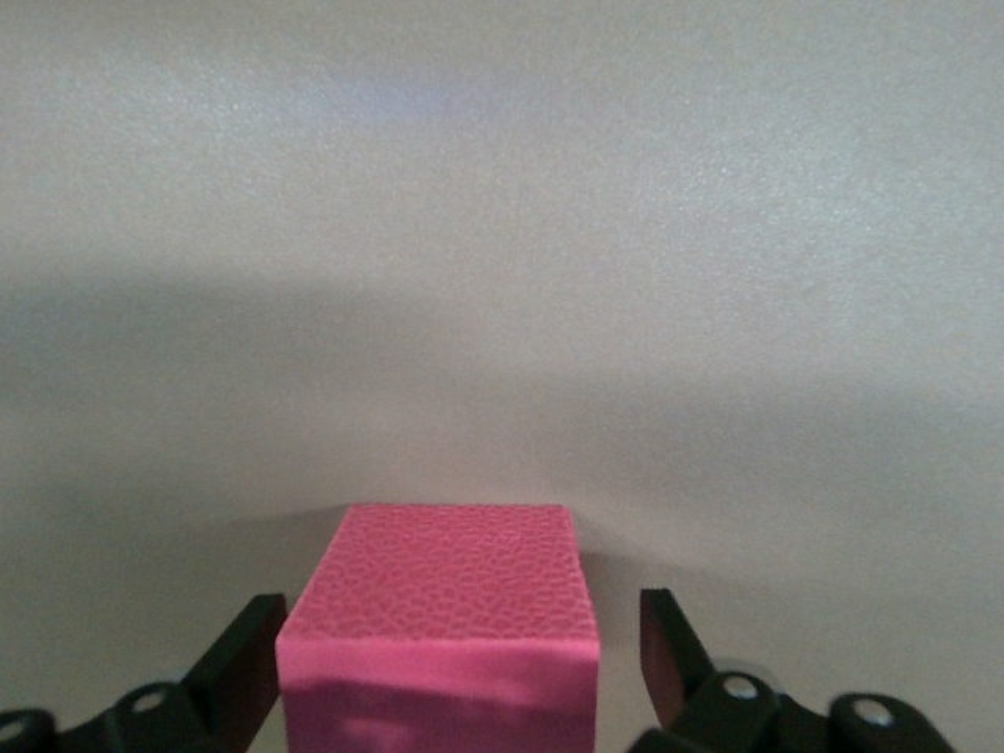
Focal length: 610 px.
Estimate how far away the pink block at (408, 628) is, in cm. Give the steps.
Actual size ≈ 5.9 cm
Edge pixels: (283, 628), (595, 628)
Size in pixels = 595 − 283 = 312 px
Distance from the camera = focal length × actual size / size in pixels = 610 × 5.9 / 312 = 11.5 cm
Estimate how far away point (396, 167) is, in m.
0.151
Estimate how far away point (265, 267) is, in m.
0.155
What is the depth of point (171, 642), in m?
0.173
